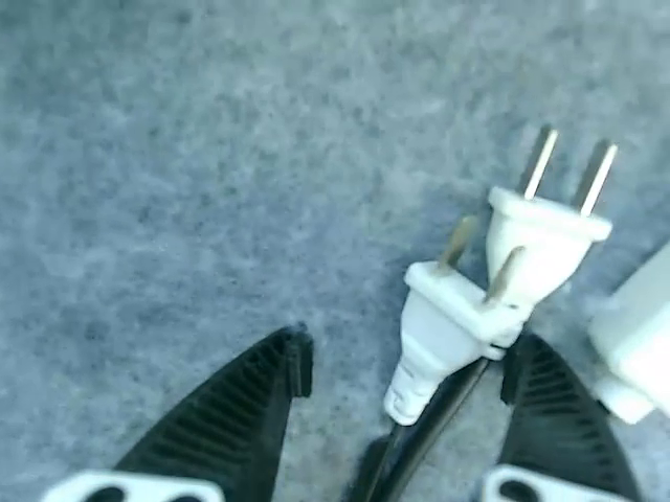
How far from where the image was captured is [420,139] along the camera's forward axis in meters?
0.104

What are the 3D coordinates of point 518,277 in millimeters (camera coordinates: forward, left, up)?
(98, -36, -5)

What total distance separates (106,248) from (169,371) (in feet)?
0.116

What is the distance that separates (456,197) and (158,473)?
7.9 cm

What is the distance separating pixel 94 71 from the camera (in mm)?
106

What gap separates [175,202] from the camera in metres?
0.112

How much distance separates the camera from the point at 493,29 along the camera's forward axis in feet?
0.320

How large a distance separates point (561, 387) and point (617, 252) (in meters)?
0.034

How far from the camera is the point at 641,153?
0.101 m

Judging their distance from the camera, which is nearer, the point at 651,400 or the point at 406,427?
the point at 651,400

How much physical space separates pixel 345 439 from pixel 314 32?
9.9cm

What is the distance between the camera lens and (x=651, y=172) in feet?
0.334

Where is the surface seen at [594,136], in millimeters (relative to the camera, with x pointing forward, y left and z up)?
(101, -53, 24)

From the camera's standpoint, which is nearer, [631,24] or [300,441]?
[631,24]

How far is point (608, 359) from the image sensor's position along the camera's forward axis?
100 mm

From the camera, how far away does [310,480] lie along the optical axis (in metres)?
0.129

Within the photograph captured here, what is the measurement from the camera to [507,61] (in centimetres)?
9.9

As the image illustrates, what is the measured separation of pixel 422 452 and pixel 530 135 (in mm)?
82

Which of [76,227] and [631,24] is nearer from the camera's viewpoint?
[631,24]

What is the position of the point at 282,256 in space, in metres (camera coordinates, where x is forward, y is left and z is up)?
(0.113, 0.016, -0.001)
